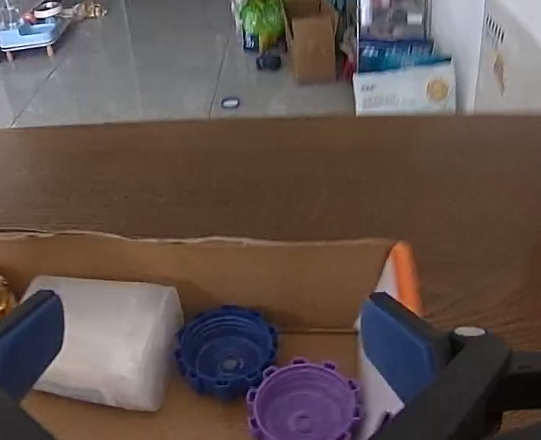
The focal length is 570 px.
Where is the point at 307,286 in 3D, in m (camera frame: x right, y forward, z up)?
(0.019, 0.292, -0.034)

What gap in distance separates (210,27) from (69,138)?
2.40m

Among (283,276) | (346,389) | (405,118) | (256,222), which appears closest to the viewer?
(346,389)

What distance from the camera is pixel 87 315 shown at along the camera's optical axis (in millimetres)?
280

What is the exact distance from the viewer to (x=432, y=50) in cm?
178.0

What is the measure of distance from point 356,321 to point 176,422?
4.30 inches

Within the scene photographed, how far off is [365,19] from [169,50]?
107.1 centimetres

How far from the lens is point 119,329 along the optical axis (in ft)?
0.90

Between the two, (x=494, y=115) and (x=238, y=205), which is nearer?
(x=238, y=205)

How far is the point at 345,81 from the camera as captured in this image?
2.16 m

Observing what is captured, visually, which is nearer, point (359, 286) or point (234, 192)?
point (359, 286)

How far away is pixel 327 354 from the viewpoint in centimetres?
30.1

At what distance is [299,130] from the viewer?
0.49 meters

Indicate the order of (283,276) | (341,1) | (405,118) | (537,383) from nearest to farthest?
(537,383)
(283,276)
(405,118)
(341,1)

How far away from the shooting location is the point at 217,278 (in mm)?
293

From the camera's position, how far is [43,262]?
0.979ft

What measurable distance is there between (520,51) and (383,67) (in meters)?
0.62

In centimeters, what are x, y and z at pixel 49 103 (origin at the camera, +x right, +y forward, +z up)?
(-92.4, 221.9, 48.0)

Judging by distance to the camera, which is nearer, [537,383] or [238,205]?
[537,383]

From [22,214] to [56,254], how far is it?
0.14m

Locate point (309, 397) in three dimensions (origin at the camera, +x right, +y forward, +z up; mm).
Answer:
(19, 261, -84)

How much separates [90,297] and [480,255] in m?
0.24

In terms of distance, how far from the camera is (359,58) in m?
1.75
